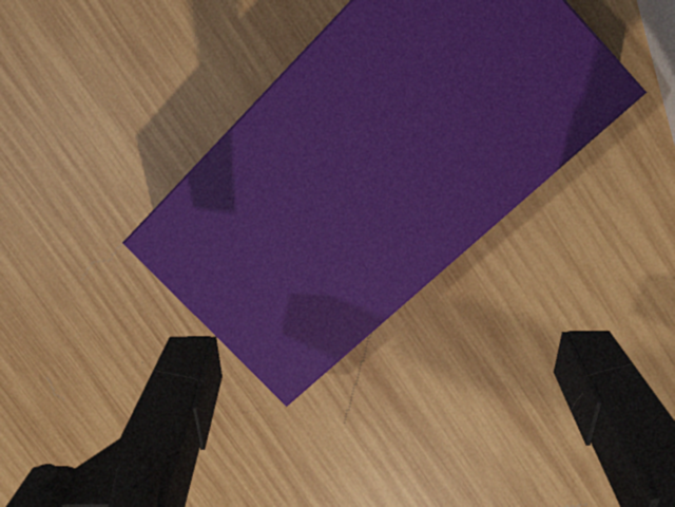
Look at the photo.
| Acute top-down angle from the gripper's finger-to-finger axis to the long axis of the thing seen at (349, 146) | 43° |
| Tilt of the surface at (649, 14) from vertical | 0° |
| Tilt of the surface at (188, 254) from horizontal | 0° |
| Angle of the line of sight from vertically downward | 14° |
